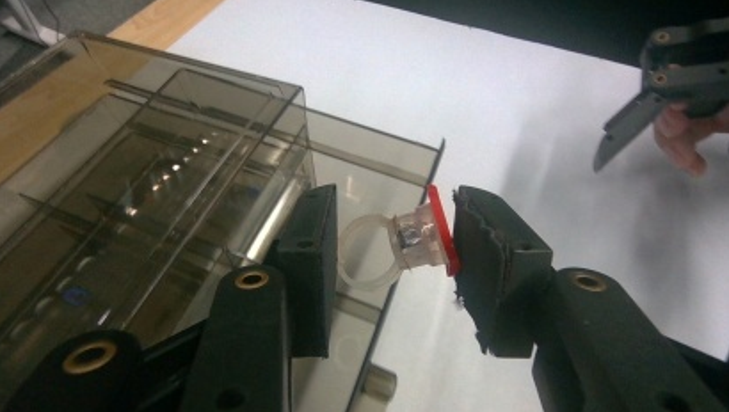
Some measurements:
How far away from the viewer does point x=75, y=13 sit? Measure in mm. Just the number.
1327
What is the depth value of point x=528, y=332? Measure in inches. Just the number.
3.1
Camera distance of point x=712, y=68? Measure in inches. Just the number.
7.1
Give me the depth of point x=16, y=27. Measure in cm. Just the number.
127.4
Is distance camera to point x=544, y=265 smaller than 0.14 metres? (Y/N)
Y
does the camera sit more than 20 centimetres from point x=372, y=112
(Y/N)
Y
